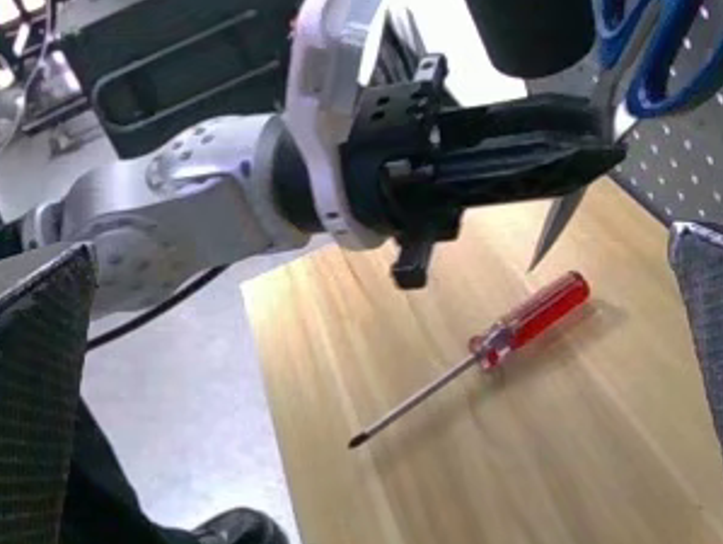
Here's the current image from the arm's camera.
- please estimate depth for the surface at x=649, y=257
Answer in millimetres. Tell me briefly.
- The depth is 626 millimeters.
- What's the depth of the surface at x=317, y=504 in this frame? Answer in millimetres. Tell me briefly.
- Estimated at 563 millimeters.
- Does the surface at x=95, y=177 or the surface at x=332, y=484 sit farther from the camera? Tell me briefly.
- That's the surface at x=332, y=484.
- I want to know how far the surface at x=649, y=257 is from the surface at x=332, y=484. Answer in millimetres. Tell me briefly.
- ~249 millimeters
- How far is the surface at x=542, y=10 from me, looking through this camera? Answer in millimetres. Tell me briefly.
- Looks like 467 millimeters.
